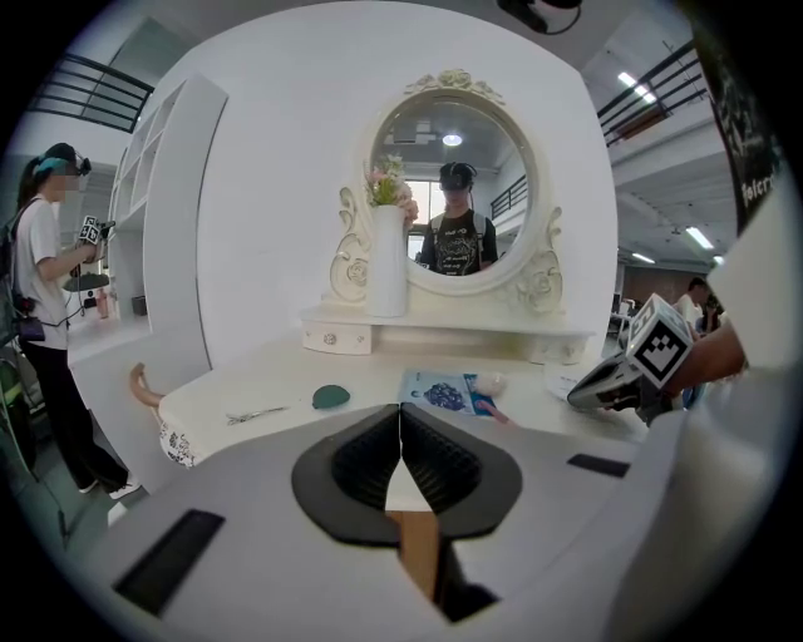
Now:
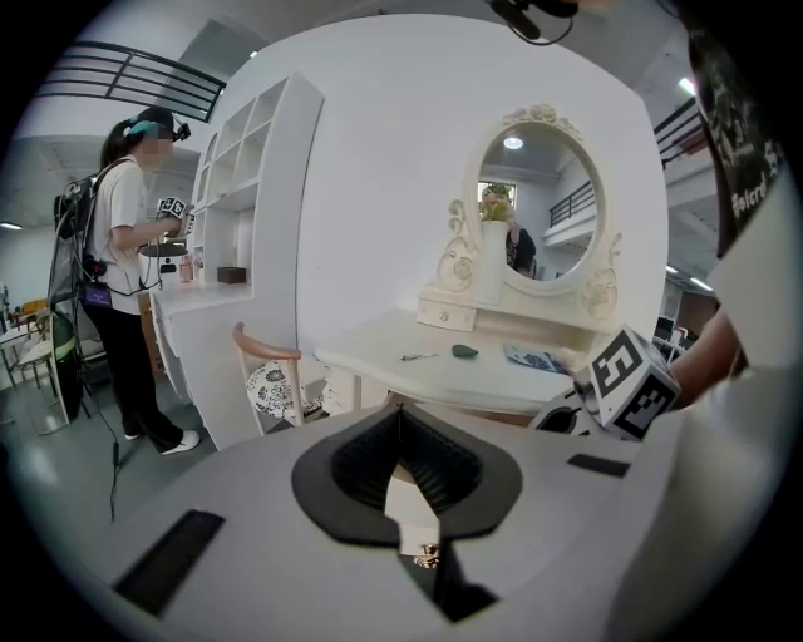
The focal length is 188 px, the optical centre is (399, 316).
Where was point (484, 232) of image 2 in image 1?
[375, 222]
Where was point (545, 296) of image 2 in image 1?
[468, 295]
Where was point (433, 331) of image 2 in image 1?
[319, 359]
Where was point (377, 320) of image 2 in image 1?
[252, 352]
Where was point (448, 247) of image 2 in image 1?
[340, 248]
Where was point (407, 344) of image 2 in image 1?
[259, 391]
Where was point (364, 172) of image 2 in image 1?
[252, 172]
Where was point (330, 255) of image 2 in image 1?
[225, 272]
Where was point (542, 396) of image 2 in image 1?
hidden
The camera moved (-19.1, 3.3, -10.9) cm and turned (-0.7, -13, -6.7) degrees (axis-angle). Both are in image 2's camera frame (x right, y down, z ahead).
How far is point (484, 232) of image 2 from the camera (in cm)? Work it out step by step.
In image 1: (375, 222)
Lens distortion: too large to triangulate
Estimated depth ≈ 50.0 cm
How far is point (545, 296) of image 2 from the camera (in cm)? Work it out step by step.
In image 1: (468, 295)
Lens distortion: too large to triangulate
Estimated depth ≈ 53.7 cm
